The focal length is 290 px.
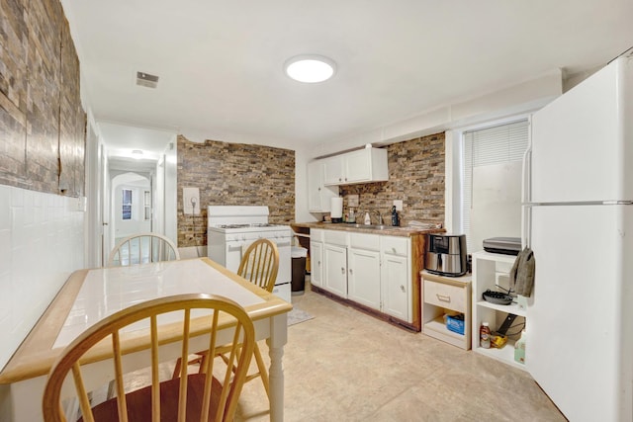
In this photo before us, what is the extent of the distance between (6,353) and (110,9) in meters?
1.62

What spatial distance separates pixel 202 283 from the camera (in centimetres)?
150

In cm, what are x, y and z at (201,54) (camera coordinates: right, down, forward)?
(-76, -103, 191)

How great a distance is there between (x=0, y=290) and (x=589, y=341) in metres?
2.12

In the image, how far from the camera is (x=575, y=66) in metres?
2.06

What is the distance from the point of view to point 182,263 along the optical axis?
1.99 metres

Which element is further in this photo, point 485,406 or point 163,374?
point 163,374

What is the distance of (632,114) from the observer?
1.15 m

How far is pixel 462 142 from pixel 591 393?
233 cm

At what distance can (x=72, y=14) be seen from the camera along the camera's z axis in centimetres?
153

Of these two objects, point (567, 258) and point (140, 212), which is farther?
point (140, 212)

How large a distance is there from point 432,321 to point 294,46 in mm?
2556

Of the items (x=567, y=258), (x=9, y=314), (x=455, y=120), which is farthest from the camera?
(x=455, y=120)

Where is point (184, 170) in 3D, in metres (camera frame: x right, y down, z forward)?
(-1.69, -0.52, 3.71)

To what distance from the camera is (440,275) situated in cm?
261

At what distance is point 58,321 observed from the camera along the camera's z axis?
38.6 inches

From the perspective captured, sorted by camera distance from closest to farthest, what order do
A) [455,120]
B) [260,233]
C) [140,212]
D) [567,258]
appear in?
[567,258] < [455,120] < [260,233] < [140,212]

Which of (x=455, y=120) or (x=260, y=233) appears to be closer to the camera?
(x=455, y=120)

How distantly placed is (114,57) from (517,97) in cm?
299

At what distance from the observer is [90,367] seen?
799mm

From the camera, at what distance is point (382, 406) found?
5.54ft

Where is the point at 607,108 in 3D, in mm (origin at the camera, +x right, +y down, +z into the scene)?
(1236, -436, 1233)

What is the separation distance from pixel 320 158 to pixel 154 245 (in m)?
3.48
